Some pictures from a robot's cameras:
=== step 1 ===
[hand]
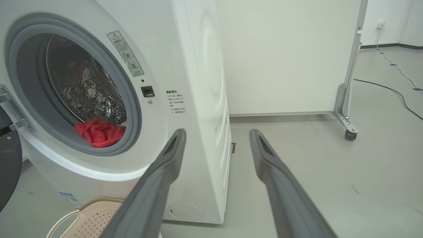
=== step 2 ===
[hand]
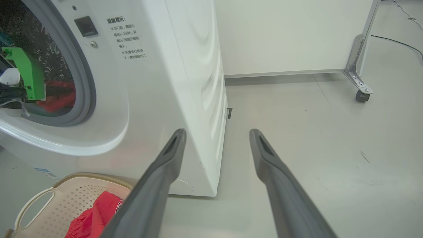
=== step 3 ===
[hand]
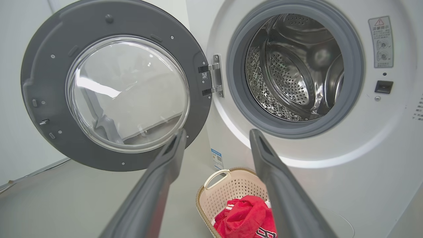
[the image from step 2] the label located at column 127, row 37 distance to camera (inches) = 7
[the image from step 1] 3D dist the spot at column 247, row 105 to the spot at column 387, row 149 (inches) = 27
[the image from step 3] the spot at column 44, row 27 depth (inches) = 12
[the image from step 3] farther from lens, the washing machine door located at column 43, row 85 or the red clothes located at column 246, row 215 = red clothes
